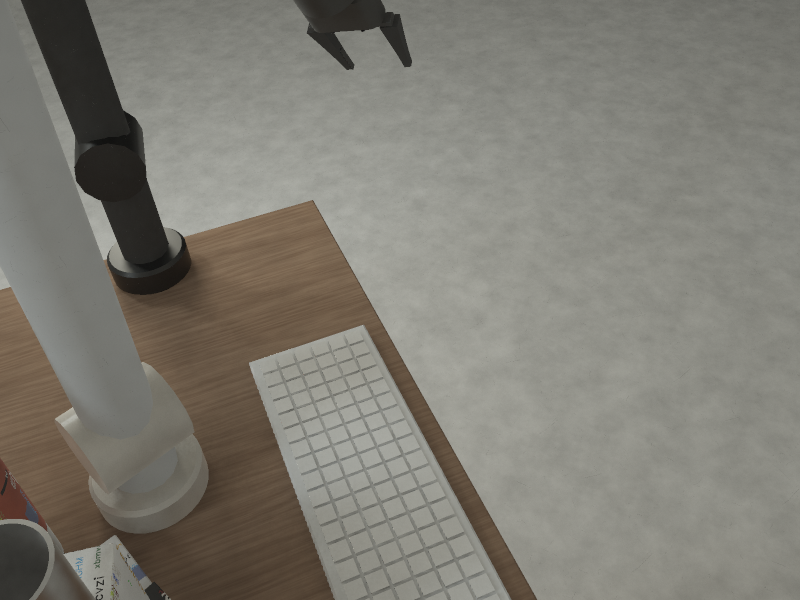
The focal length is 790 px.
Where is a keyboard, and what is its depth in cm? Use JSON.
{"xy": [369, 477], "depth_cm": 72.0}
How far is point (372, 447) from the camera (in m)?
0.741
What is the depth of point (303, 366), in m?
0.818
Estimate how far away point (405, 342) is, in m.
1.699
